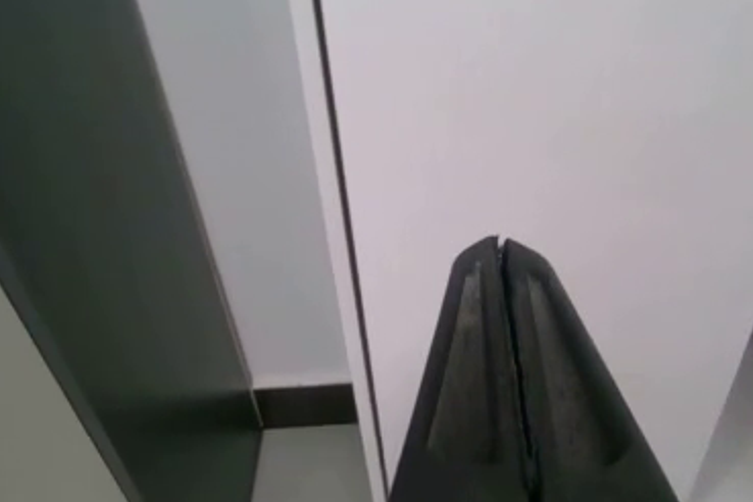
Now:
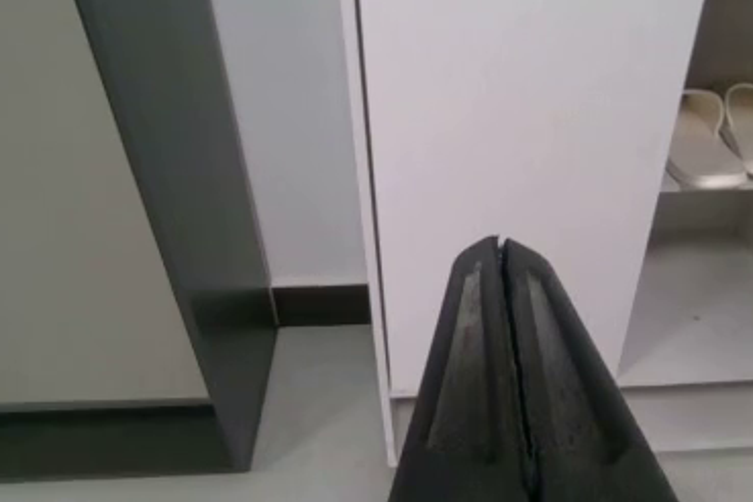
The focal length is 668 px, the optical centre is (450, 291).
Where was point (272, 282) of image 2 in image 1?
[253, 383]
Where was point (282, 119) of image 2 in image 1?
[256, 205]
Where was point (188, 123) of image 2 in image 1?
[128, 241]
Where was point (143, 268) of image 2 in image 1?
[69, 447]
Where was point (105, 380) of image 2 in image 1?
out of view
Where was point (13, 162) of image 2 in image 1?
out of view
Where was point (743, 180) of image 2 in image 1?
out of view
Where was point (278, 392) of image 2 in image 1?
out of view
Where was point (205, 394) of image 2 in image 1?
out of view
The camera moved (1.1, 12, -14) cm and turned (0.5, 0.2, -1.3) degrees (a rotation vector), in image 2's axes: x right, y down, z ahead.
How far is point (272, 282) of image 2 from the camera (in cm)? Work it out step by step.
In image 1: (253, 383)
Lens distortion: small
Corrected for the turn = (253, 383) rotated by (-0.5, -0.2, 1.3) degrees = (248, 385)
Parallax in y = 385 - 282 = 103 px
Pixels from centre = 385 - 291 = 94 px
Depth = (focal length * move down - pixels from centre * move ahead) / parallax = (668 * 12 - 94 * (-14)) / 103 = (8016 - (-1316)) / 103 = 9332 / 103 = 90.6 cm
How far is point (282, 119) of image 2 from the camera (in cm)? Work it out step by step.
In image 1: (256, 205)
Lens distortion: small
Corrected for the turn = (256, 205) rotated by (-0.5, -0.2, 1.3) degrees = (256, 206)
Parallax in y = 206 - 119 = 87 px
Pixels from centre = 206 - 291 = -85 px
Depth = (focal length * move down - pixels from centre * move ahead) / parallax = (668 * 12 - (-85) * (-14)) / 87 = (8016 - 1190) / 87 = 6826 / 87 = 78.5 cm
